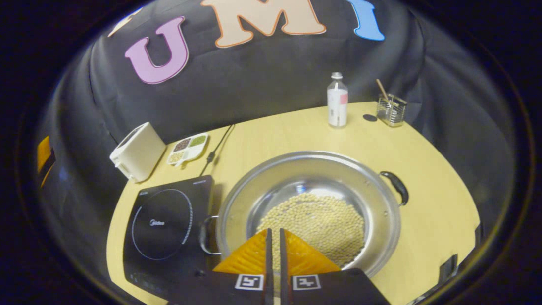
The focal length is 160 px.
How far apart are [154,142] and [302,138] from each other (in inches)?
22.31

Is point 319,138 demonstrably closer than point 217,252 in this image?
No

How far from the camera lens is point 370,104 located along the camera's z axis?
581 mm

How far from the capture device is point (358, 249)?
0.18 metres

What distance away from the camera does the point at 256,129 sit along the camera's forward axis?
0.56 metres

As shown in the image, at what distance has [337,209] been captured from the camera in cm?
26.0

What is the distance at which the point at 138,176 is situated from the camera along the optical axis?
1.374 feet

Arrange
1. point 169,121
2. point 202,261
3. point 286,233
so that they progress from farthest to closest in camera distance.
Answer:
point 169,121 → point 202,261 → point 286,233

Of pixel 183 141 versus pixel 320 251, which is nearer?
pixel 320 251

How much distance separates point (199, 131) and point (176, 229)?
0.48 meters

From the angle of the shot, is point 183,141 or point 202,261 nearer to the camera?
point 202,261

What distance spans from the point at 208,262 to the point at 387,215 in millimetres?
303

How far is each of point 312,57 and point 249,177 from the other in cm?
49.4

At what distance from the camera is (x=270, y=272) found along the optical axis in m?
0.07

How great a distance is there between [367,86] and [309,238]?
0.67 meters

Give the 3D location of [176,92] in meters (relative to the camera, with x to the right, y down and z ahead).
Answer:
(-0.350, -0.262, 0.480)

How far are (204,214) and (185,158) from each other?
0.942 feet

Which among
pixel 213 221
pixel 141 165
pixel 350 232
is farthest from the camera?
pixel 141 165

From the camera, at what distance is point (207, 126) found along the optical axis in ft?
2.00

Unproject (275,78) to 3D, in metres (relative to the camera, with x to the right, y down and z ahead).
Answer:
(0.014, -0.297, 0.508)

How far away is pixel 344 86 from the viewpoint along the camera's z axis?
1.268ft

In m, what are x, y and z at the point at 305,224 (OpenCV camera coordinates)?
(0.062, 0.146, 0.254)

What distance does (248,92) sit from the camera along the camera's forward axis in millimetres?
539
